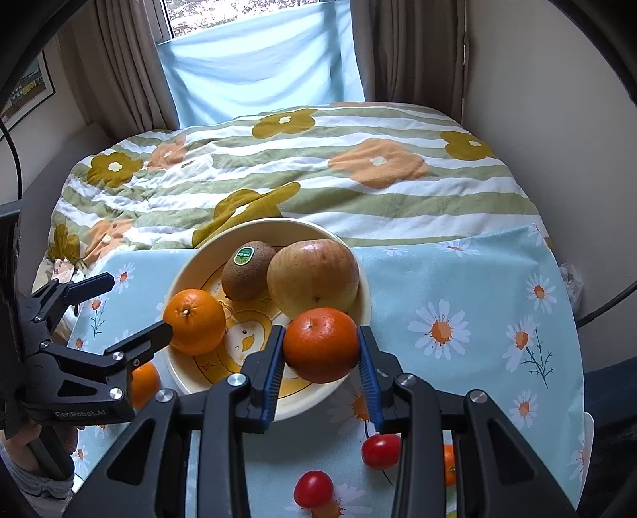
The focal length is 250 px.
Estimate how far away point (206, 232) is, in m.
0.581
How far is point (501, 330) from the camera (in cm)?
19.0
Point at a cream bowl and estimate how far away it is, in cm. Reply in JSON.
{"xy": [199, 259], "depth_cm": 24.4}
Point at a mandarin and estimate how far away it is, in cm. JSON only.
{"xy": [321, 345], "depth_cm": 9.6}
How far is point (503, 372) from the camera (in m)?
0.168
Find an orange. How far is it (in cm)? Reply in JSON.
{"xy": [195, 321], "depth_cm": 18.0}
